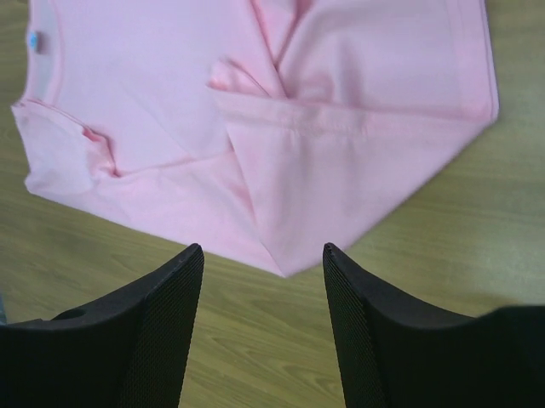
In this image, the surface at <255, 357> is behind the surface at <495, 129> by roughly 5.9 inches.
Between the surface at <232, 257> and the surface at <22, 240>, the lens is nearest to the surface at <232, 257>.
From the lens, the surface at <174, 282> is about 4.2 inches away.
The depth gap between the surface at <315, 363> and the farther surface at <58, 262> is 7.2 inches.
